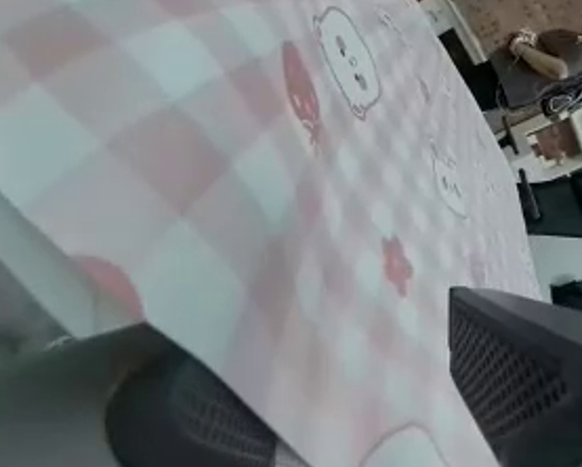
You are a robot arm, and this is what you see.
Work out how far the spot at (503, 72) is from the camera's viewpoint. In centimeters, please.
136
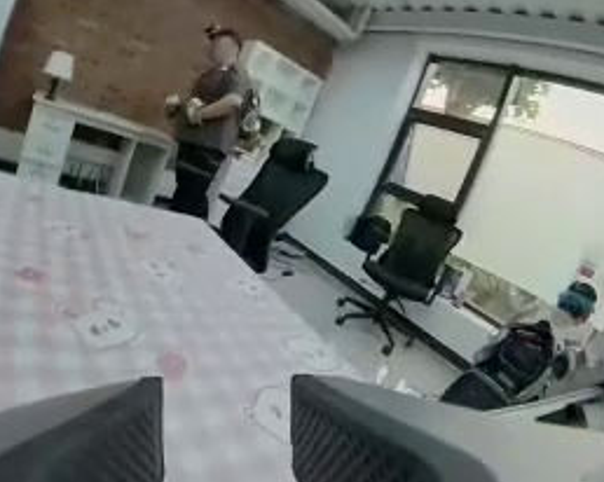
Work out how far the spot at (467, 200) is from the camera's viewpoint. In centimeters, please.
324
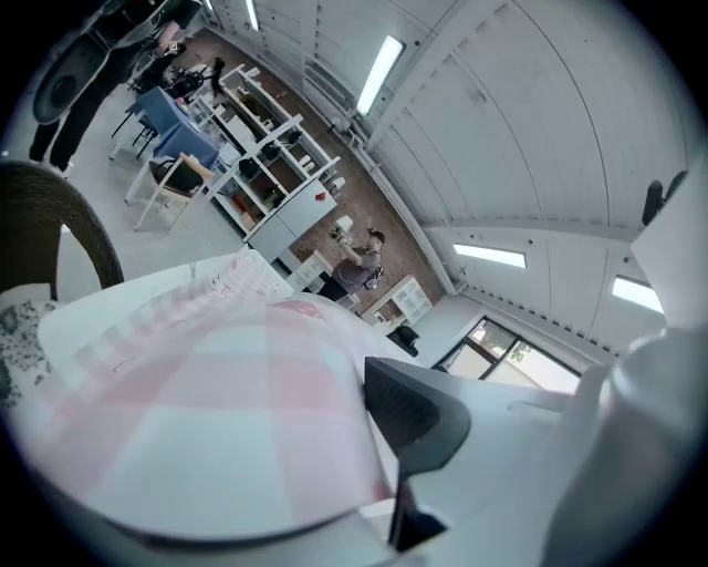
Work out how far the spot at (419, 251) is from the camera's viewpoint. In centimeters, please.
367
